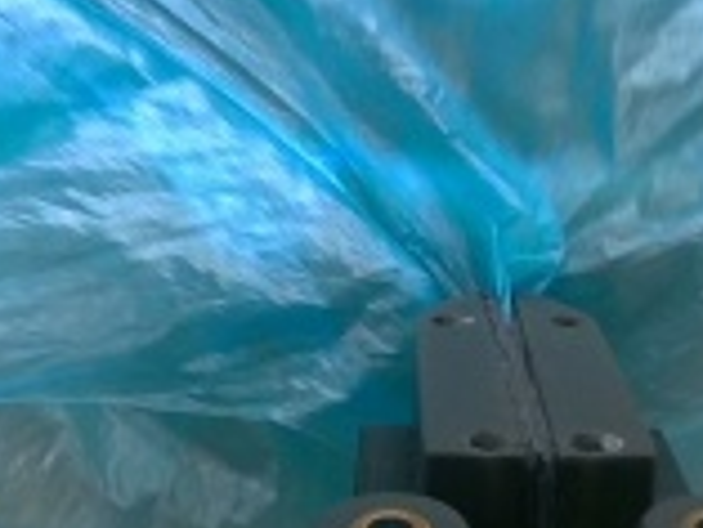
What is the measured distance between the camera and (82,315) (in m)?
0.141

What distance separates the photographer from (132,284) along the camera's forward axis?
141mm

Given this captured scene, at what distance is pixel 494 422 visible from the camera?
84 millimetres

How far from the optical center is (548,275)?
0.148 m

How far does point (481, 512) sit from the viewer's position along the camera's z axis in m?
0.079

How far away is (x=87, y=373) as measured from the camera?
14.0 cm

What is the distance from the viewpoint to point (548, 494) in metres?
0.078

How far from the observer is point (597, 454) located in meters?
0.077

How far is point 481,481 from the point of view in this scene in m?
0.079
